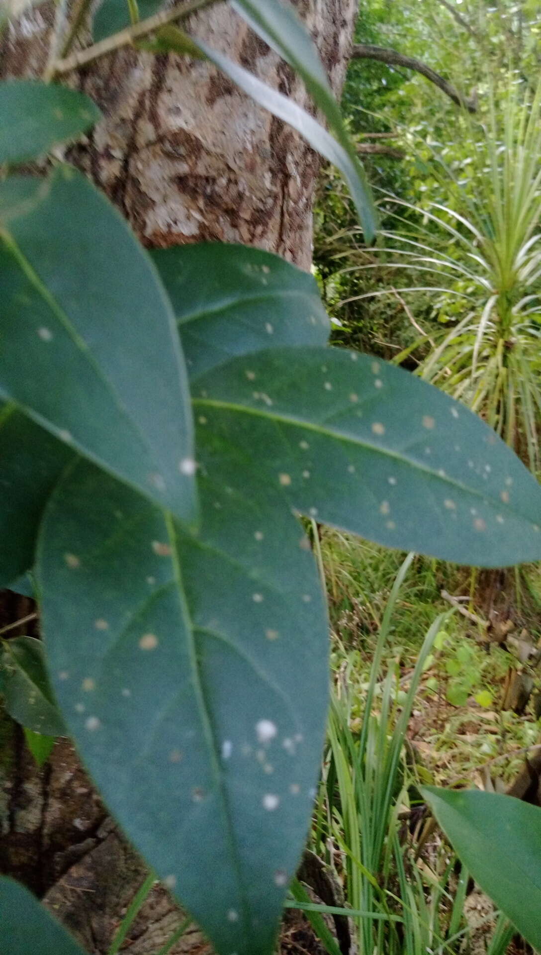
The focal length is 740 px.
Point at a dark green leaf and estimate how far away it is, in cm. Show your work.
Location: (307, 131)
Opposite edges: (193, 37), (376, 223)
Apparent size = √((376 - 193)² + (223 - 37)²) = 261 px
Physical size ≈ 8.1 cm
Depth = focal length × physical size / apparent size = 740 × 8.1 / 261 = 23.0 cm
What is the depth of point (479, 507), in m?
0.217
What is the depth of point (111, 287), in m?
0.159
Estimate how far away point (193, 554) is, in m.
0.191
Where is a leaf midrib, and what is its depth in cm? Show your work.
Location: (355, 443)
Opposite edges: (192, 397), (532, 521)
Apparent size = √((532 - 192)² + (521 - 397)²) = 362 px
Physical size ≈ 10.5 cm
Depth = focal length × physical size / apparent size = 740 × 10.5 / 362 = 21.5 cm
